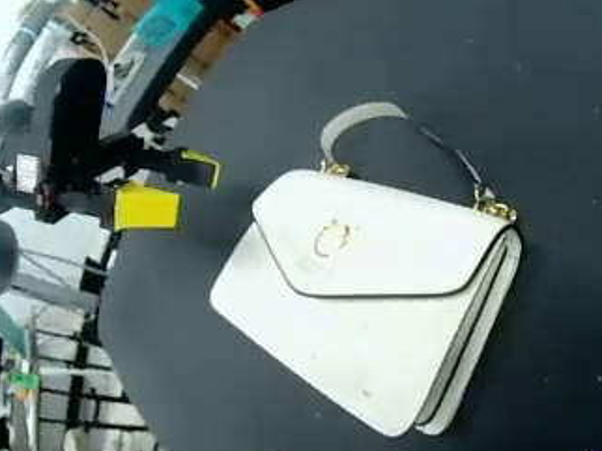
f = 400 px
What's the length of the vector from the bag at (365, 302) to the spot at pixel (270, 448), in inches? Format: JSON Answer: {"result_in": 6.9}
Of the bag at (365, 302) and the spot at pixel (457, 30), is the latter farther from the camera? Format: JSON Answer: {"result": true}
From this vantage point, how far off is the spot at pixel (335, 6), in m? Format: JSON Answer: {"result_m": 0.550}
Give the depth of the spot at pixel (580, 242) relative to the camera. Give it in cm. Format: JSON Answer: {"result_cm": 19.3}
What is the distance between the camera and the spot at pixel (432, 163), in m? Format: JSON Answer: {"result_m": 0.294}
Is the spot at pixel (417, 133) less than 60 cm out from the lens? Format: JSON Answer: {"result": true}
